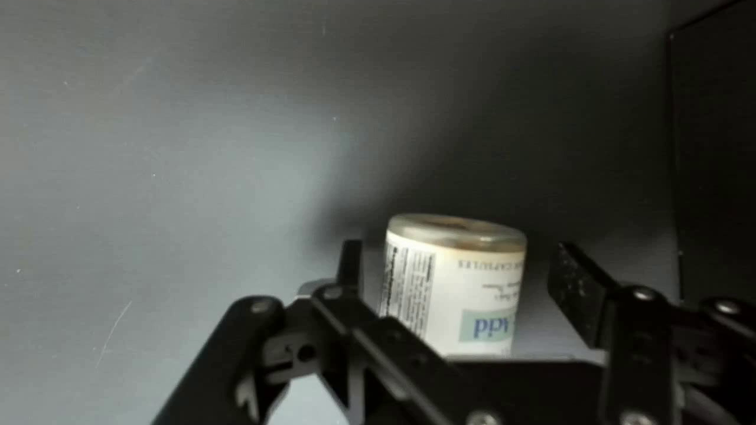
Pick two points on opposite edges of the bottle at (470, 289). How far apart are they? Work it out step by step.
Real span ~ 4.6 cm
Edge pixels: (384, 277), (519, 296)
Span in pixels = sqrt((519 - 384)**2 + (296 - 277)**2) = 136 px
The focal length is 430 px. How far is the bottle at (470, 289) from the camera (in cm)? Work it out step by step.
Depth = focal length * real span / span in pixels = 430 * 4.6 / 136 = 14.5 cm
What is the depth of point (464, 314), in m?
0.14
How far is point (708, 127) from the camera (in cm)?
14.8
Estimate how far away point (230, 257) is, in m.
0.20
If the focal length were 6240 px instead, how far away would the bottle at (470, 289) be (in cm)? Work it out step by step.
Depth = focal length * real span / span in pixels = 6240 * 4.6 / 136 = 211.1 cm
